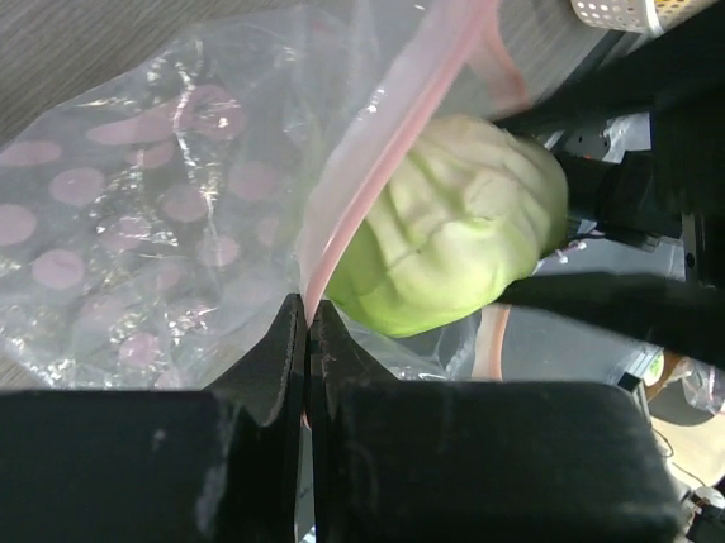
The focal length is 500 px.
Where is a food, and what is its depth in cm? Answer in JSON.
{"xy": [469, 210], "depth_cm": 14.8}
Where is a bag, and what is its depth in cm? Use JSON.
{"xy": [126, 248], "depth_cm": 30.3}
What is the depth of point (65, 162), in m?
0.275
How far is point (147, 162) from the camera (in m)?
0.299
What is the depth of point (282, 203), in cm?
32.5
